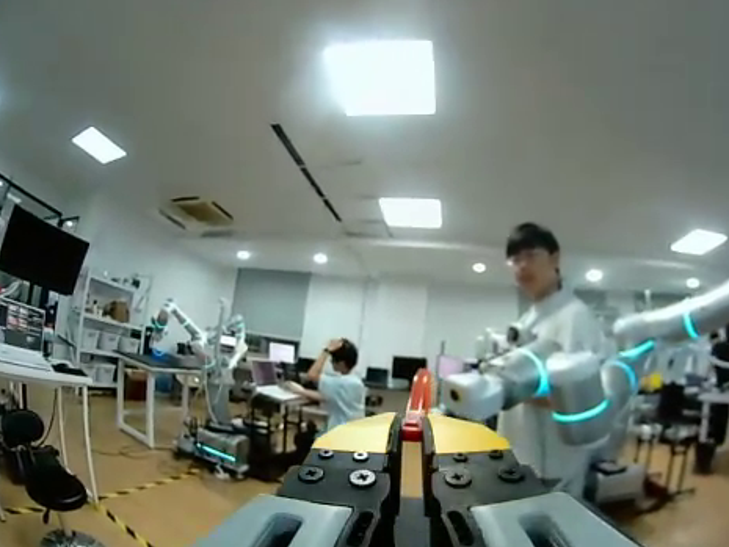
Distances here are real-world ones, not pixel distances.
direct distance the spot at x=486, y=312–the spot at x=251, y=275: 3.88 meters
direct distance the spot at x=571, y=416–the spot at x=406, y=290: 4.54 meters
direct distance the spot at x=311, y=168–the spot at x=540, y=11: 2.20 meters
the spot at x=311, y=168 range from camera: 2.81 meters
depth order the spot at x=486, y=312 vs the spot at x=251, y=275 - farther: the spot at x=251, y=275
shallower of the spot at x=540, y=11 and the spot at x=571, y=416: the spot at x=571, y=416
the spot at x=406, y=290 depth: 4.96 meters
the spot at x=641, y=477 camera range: 1.41 meters
